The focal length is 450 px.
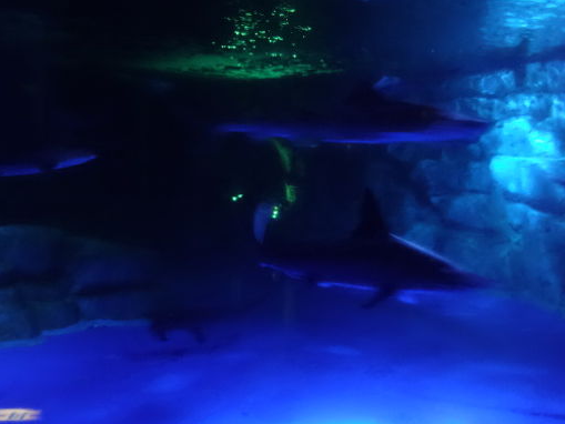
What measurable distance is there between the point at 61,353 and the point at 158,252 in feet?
11.5

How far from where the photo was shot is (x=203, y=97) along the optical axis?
1228 centimetres

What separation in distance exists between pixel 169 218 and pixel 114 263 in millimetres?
1872

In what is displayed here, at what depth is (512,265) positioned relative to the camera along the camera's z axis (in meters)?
13.9

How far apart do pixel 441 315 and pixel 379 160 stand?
5968 millimetres

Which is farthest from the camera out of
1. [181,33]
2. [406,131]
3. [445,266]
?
[181,33]

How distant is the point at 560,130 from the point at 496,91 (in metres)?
2.82

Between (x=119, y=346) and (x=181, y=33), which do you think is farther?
(x=181, y=33)

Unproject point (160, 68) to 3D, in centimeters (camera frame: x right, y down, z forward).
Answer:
(-356, -419, 1320)

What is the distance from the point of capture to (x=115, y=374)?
6.63 m

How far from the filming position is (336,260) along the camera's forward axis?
13.1ft

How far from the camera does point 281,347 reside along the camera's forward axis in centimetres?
795

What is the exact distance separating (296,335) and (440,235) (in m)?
7.81

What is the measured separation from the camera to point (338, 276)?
13.4 ft

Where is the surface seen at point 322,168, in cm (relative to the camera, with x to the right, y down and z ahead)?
(117, -128, 1313)

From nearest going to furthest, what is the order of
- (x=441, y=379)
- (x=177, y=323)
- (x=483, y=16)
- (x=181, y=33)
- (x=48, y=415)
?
(x=48, y=415) < (x=441, y=379) < (x=177, y=323) < (x=181, y=33) < (x=483, y=16)

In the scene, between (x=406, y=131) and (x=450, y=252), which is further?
(x=450, y=252)

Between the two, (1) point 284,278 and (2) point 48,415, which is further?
(1) point 284,278

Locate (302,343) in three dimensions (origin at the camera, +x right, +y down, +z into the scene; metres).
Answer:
(0.37, 2.40, 8.19)

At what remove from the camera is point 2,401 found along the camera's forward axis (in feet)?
18.6

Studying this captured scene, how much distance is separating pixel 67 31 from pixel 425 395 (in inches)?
428

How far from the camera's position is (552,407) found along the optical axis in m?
5.96

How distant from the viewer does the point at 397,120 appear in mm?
4242
